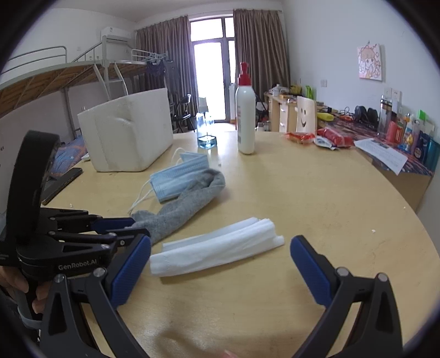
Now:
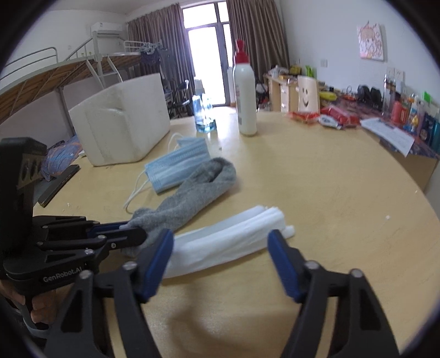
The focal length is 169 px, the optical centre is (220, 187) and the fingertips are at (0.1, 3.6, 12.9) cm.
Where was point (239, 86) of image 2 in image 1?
[240, 107]
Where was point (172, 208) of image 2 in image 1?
[170, 211]
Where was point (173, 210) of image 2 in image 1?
[171, 212]
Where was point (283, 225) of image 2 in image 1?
[273, 235]
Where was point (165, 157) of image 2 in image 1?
[169, 169]
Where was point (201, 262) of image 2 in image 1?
[200, 262]
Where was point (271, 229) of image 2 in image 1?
[264, 236]
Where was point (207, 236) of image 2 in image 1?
[207, 241]
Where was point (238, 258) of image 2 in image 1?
[232, 262]
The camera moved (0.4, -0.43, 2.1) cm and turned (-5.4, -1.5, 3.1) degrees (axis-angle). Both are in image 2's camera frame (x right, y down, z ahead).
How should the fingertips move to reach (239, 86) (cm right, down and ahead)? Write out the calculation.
Match in image 1: (240, 107)
Lens distortion: too large to triangulate
Depth by eye ≈ 26.8 cm
Right of the camera ≈ 3.5 cm
Down from the camera ≈ -18.5 cm
Offset = (right, down, depth) - fingertips = (3.5, -18.5, 26.8) - (0.1, 3.6, 12.9) = (3.4, -22.1, 13.9) cm
Would closing now pinch that exact spot? no
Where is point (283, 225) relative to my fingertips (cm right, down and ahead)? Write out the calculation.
Match in image 1: (273, 235)
Lens distortion: small
Corrected for the turn = (273, 235) rotated by (5.4, 1.5, -3.1) degrees = (279, 216)
Shift in y = 216 - 225 = -9 px, too small to triangulate
Depth by eye ≈ 12.8 cm
Right of the camera ≈ 5.1 cm
Down from the camera ≈ 3.1 cm
Offset = (right, down, depth) - fingertips = (5.1, 3.1, 12.8) - (0.1, 3.6, 12.9) = (5.0, -0.5, -0.1) cm
Would closing now pinch that exact spot? no
